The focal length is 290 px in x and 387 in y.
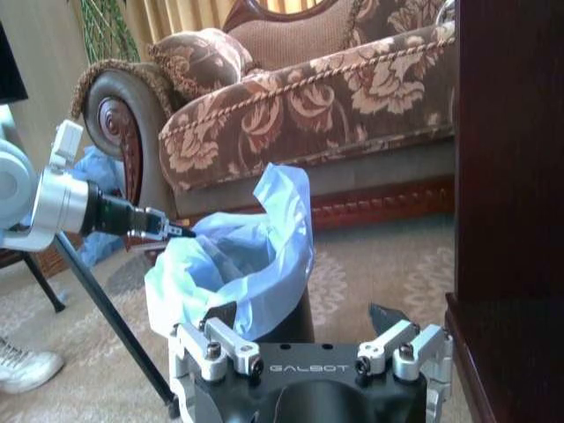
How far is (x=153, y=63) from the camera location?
1092 mm

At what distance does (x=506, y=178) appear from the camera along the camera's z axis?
0.490 m

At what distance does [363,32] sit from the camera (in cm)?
127.9

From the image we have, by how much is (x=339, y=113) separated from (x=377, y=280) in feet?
1.225

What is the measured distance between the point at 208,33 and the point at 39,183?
42.54 inches

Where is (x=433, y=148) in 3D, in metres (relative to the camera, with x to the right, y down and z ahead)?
(0.438, -0.151, 0.843)

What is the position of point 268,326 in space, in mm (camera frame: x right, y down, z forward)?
(-22, 110, 383)

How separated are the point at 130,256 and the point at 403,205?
49.26 inches

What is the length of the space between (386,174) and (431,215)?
28.1cm

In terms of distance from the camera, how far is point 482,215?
517 mm

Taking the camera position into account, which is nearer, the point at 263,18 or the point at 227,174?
the point at 227,174

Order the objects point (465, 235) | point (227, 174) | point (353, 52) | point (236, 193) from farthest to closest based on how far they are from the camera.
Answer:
point (236, 193) → point (227, 174) → point (353, 52) → point (465, 235)

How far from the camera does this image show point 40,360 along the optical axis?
2.655 ft

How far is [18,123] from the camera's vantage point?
2119 millimetres

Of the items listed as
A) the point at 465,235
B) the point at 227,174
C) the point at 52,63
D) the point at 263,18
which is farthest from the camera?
the point at 52,63

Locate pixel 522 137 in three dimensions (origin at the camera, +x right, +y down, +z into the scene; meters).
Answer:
(0.389, -0.097, 0.467)

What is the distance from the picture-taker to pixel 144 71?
1.022m

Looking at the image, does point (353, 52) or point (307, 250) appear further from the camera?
point (353, 52)

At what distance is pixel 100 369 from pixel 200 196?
501 mm

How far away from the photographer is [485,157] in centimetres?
48.9

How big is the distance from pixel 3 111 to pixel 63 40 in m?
0.668

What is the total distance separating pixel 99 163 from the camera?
1692mm

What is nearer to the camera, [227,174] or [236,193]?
[227,174]
